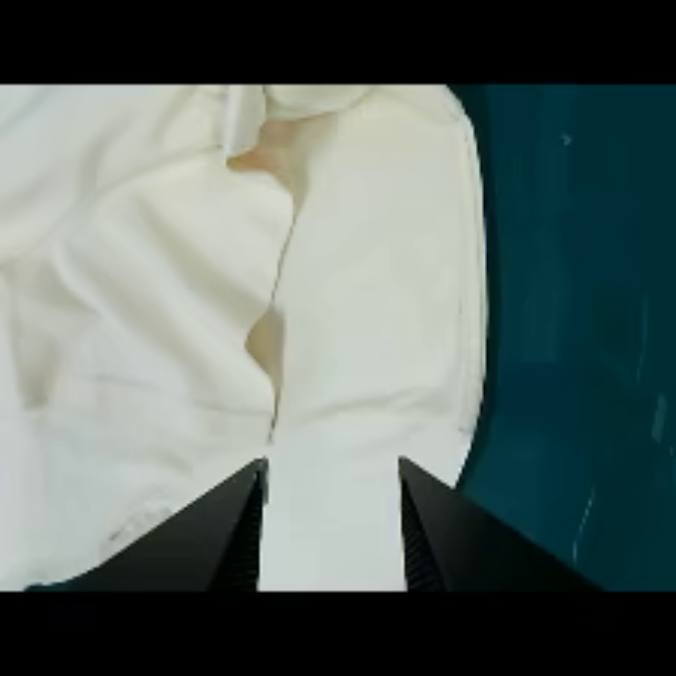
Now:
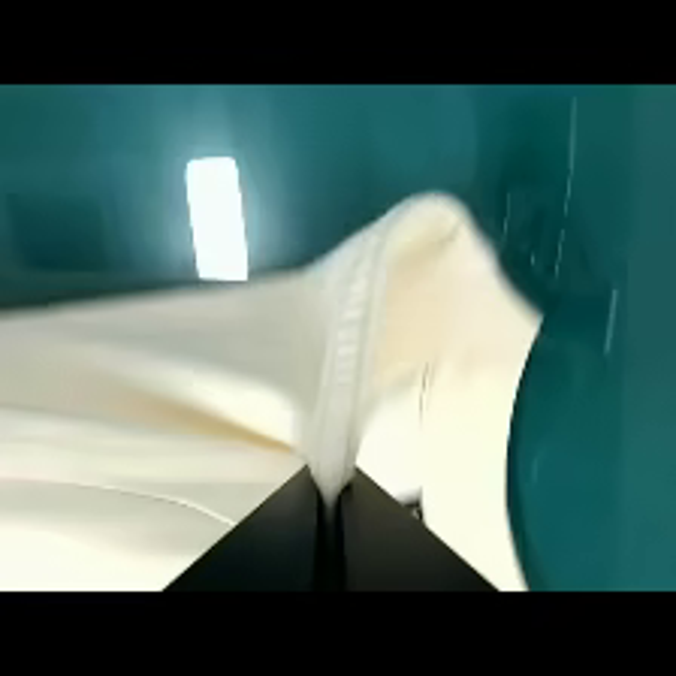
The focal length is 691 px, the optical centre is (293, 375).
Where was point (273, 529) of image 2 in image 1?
on the gripper
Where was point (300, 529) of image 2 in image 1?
on the gripper
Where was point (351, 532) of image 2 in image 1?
on the gripper
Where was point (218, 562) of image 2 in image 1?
on the gripper
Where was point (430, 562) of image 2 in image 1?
on the gripper
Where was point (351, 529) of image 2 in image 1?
on the gripper
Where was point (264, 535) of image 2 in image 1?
on the gripper
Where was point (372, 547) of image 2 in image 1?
on the gripper
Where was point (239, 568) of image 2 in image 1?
on the gripper
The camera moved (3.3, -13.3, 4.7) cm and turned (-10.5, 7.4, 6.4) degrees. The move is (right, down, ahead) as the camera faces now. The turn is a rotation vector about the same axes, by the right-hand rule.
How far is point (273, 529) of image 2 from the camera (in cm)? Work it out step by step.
Same point in image 1: it moves with the camera, so can't triangulate
Depth by eye ≈ 12.5 cm
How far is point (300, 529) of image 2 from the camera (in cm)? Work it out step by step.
Same point in image 1: it moves with the camera, so can't triangulate
Depth by eye ≈ 12.5 cm
